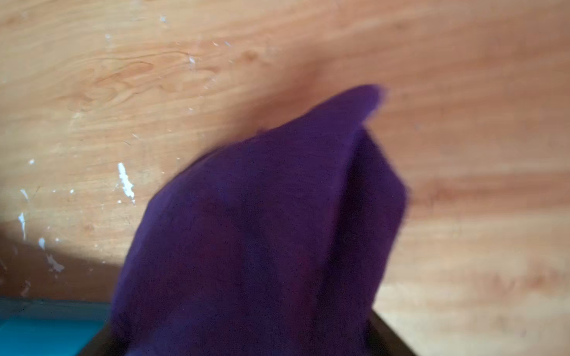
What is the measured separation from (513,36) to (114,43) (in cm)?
29.2

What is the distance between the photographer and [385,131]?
0.192 metres

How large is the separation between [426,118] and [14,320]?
0.989 ft

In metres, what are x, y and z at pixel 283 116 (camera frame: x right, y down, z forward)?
(-0.002, -0.043, 0.192)

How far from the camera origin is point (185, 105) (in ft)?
0.638

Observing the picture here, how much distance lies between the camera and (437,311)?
0.190 m

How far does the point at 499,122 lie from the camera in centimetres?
19.1

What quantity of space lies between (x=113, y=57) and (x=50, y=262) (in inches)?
6.67

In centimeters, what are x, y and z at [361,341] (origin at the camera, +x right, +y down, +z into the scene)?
(2.2, 4.6, 8.6)

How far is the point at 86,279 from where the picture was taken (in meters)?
0.195

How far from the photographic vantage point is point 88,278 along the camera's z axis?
0.639 ft

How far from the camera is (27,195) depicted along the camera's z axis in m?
0.196

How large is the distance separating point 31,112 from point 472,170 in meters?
0.348

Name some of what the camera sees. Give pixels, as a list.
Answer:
- purple cloth (264,236)

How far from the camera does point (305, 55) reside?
0.193m
